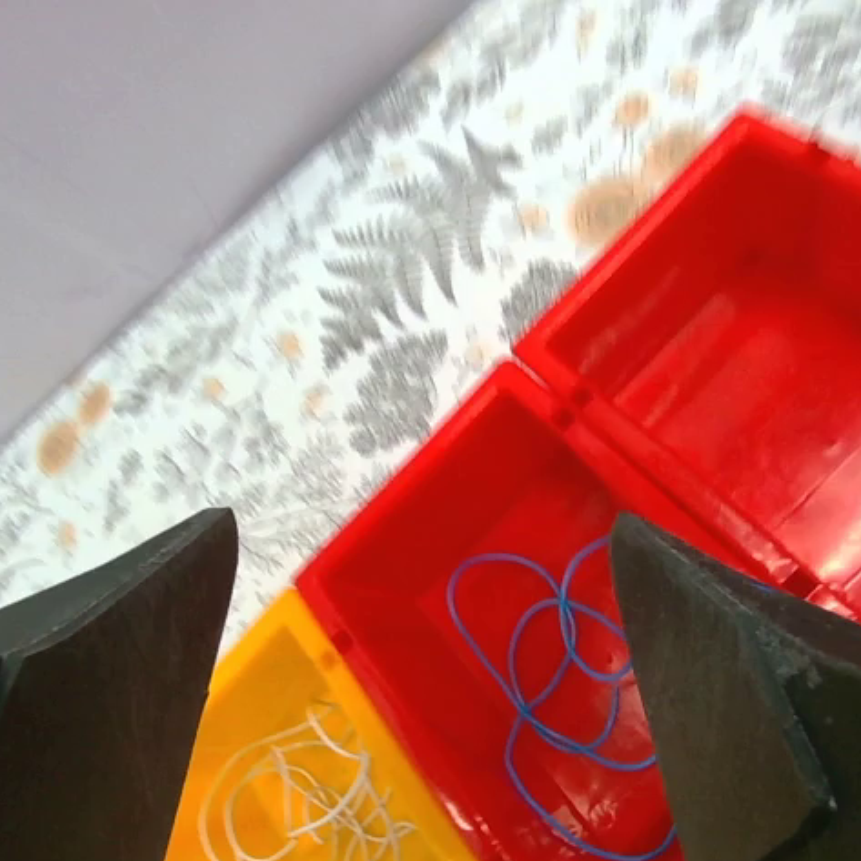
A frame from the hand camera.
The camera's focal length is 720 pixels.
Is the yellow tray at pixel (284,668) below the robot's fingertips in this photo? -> Yes.
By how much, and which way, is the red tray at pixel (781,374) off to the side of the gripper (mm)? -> 144 millimeters right.
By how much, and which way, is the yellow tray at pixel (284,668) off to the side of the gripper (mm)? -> 59 millimeters left.
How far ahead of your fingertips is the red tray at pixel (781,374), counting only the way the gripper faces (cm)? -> 12.6 centimeters.
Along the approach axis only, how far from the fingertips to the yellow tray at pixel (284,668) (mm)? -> 34 millimeters.
